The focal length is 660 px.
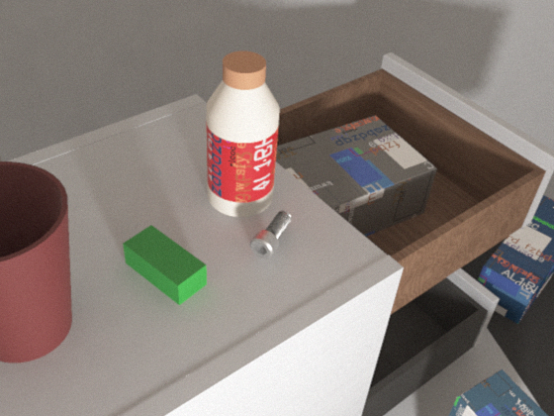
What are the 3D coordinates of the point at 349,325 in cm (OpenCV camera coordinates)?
(5.4, 8.6, 48.4)

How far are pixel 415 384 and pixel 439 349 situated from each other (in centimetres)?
5.7

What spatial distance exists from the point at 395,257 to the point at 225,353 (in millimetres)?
186

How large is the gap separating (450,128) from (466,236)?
15.2 centimetres

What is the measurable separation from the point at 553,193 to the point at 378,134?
690 millimetres

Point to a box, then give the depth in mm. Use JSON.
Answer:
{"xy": [530, 258], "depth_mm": 901}

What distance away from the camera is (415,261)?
1.845ft

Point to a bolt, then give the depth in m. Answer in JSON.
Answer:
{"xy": [270, 236], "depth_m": 0.477}

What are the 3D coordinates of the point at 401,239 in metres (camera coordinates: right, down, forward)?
(0.125, 0.031, 0.663)

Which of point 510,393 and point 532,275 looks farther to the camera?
point 532,275

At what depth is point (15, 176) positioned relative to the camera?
0.393 m

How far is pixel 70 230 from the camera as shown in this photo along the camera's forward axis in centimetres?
49.4

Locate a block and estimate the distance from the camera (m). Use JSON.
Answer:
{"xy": [165, 264], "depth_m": 0.447}

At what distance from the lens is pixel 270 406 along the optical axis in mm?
477

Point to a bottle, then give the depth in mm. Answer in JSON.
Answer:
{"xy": [241, 138], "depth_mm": 464}

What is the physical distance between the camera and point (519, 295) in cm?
87.2

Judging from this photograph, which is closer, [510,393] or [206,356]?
[206,356]

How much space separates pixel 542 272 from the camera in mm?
882

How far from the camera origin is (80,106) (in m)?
1.021

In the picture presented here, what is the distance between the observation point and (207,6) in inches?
36.56

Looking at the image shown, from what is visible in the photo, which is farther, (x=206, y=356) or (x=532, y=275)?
(x=532, y=275)
